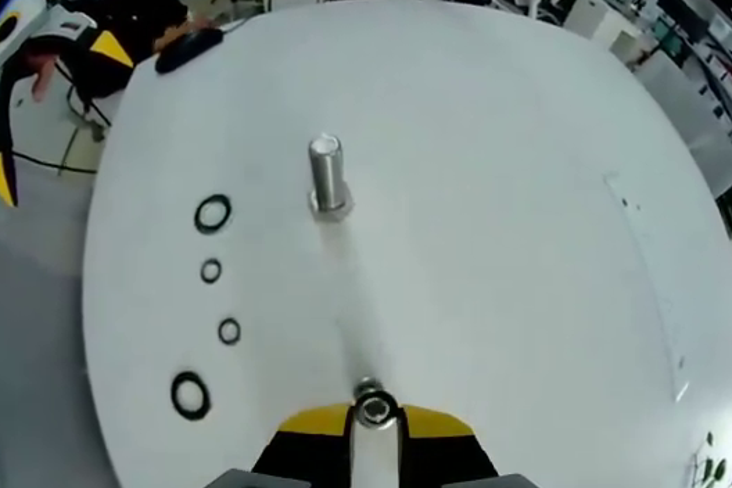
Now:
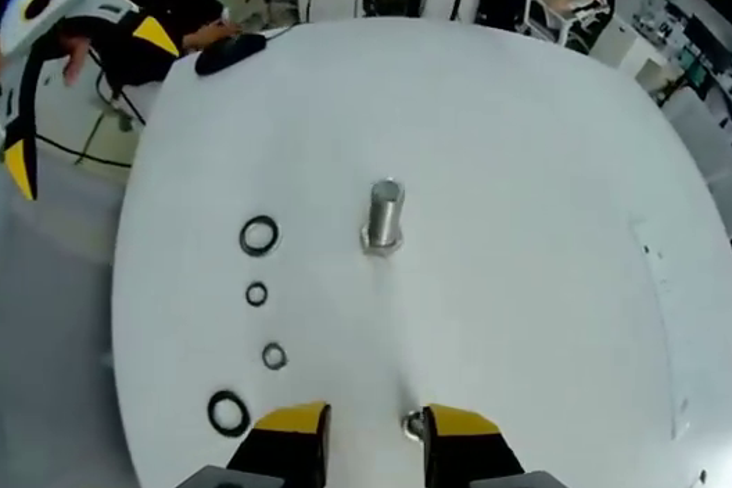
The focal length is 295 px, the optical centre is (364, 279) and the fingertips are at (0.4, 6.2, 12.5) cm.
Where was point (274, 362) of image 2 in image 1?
[229, 337]
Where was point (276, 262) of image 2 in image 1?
[229, 238]
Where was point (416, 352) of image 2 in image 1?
[371, 316]
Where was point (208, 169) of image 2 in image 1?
[166, 159]
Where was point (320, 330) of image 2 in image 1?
[273, 301]
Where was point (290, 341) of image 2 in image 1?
[244, 314]
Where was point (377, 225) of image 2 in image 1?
[323, 187]
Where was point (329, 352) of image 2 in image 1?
[282, 323]
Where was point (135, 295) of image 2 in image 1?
[102, 289]
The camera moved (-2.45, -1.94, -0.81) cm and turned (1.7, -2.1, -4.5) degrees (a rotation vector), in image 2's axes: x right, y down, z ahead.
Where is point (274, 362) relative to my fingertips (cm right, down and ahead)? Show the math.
Same point in image 1: (229, 337)
Lens distortion: too large to triangulate
Depth ≈ 19.1 cm
Right of the camera ≈ -6.2 cm
Down from the camera ≈ 5.7 cm
From the fingertips = (right, down, depth) - fingertips = (-6.2, 5.7, 19.1) - (0.4, 6.2, 12.5) = (-6.6, -0.5, 6.6) cm
Between the fingers? no
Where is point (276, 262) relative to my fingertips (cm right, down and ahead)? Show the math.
Same point in image 1: (229, 238)
Lens distortion: too large to triangulate
Depth ≈ 21.3 cm
Right of the camera ≈ -6.5 cm
Down from the camera ≈ -1.3 cm
From the fingertips = (right, down, depth) - fingertips = (-6.5, -1.3, 21.3) - (0.4, 6.2, 12.5) = (-6.9, -7.5, 8.8) cm
Between the fingers? no
